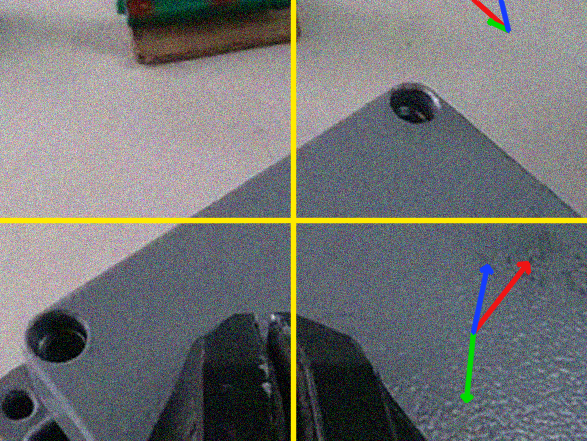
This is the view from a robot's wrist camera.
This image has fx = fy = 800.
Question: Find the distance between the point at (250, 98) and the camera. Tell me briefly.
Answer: Somewhere near 0.204 meters.

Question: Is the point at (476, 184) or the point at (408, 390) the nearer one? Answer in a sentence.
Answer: It looks like the point at (408, 390) is nearer.

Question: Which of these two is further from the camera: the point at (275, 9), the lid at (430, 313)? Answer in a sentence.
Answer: That's the point at (275, 9).

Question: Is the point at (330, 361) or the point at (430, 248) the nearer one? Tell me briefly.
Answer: The point at (330, 361).

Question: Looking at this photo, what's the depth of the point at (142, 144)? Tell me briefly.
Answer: 0.192 meters.

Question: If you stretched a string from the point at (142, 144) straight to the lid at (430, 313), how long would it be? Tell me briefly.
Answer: Looks like 0.101 meters.

